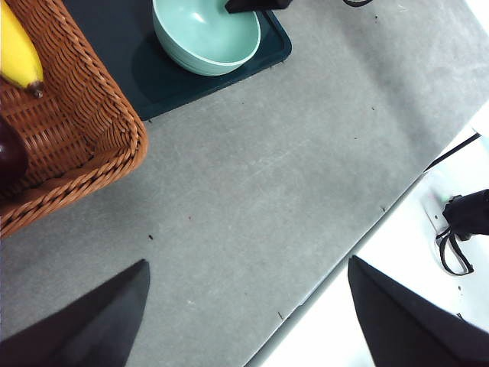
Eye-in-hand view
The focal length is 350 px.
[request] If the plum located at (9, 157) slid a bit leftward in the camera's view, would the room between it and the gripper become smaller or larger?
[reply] larger
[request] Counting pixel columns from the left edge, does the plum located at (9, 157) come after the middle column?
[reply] no
